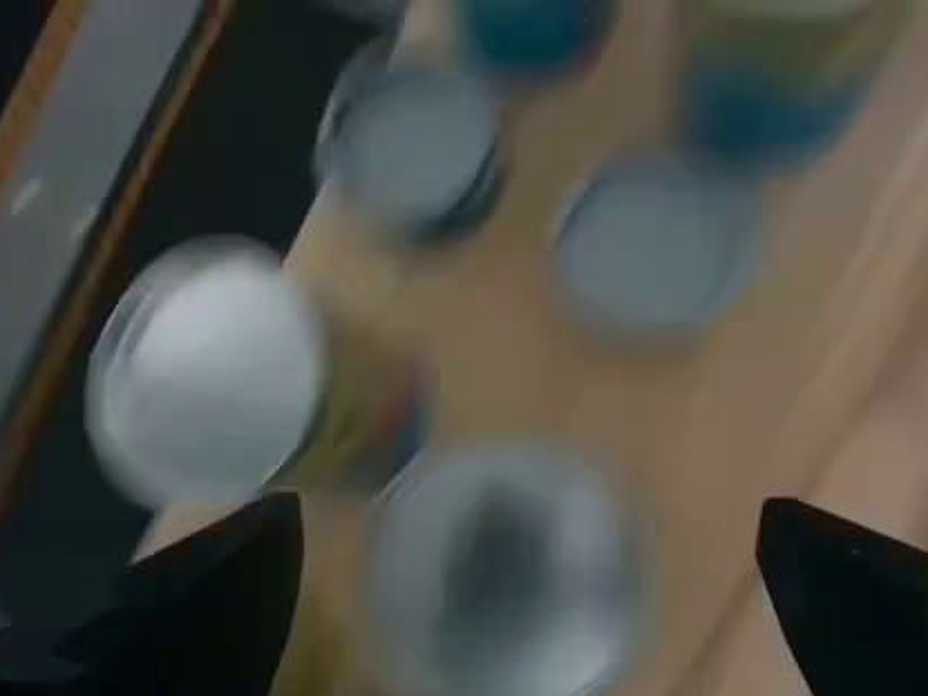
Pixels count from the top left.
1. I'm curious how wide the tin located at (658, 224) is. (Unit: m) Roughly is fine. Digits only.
0.06
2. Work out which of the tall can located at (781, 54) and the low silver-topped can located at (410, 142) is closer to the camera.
tall can
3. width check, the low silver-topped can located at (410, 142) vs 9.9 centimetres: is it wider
Nope
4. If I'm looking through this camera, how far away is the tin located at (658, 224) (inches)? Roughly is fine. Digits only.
9
